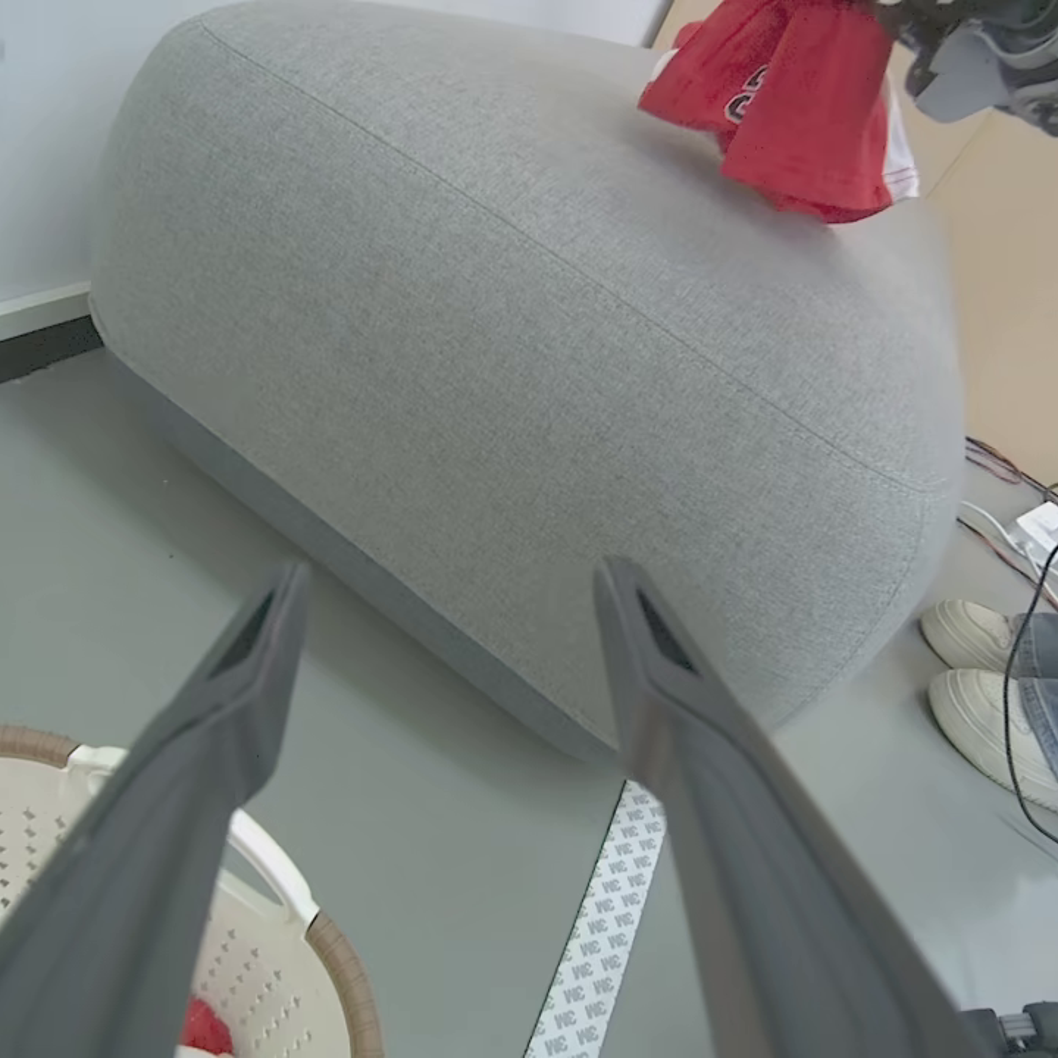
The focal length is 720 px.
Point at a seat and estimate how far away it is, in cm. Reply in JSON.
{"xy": [534, 338], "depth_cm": 36.6}
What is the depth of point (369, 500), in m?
0.446
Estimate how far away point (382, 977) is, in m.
0.391
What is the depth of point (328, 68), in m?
0.408
